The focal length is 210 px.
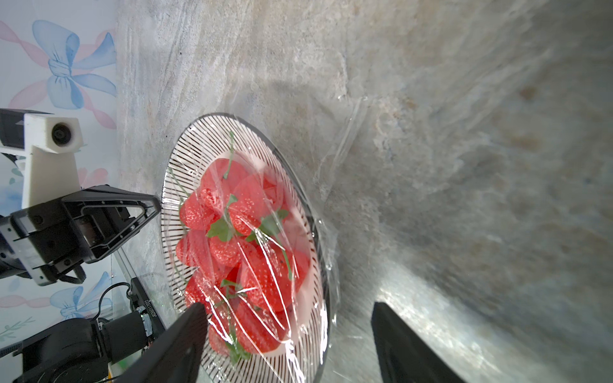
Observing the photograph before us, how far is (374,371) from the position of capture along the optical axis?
131 millimetres

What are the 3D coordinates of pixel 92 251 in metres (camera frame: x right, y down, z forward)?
(-0.199, 0.056, 0.212)

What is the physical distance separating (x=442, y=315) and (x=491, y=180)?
0.07 m

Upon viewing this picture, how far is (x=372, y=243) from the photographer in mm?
126

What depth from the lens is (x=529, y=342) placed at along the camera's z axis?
88 millimetres

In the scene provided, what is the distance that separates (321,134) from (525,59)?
0.304ft

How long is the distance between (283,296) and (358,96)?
122mm

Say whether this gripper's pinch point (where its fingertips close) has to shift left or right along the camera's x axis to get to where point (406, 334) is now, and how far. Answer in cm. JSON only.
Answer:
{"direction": "right", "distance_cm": 3.9}

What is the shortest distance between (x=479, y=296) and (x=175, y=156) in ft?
0.79

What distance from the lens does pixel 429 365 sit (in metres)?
0.07

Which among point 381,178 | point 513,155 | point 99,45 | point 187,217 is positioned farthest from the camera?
point 99,45

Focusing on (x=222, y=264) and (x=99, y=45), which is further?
(x=99, y=45)

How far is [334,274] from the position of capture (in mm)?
143

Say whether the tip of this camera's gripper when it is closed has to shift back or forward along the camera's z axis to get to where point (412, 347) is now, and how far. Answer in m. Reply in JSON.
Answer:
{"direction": "back", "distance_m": 0.024}

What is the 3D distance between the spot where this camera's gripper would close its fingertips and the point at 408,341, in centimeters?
4.5

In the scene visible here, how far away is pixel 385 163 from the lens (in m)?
0.12

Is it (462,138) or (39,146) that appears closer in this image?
(462,138)

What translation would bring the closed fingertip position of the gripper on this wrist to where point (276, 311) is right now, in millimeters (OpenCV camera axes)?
(-12, 22, 44)

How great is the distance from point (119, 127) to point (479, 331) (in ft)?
1.93

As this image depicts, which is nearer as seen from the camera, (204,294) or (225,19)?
(204,294)

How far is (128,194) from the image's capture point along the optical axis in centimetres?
22.0

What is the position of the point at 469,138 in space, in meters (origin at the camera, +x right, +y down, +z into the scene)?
(0.077, -0.022, 0.094)

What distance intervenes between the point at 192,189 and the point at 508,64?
226mm

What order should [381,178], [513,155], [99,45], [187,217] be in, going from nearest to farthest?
1. [513,155]
2. [381,178]
3. [187,217]
4. [99,45]

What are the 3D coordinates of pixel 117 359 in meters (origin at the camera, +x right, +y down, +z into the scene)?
(-0.286, 0.257, 0.350)

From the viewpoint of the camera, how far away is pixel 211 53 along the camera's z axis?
21.1 centimetres

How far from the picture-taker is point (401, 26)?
0.350ft
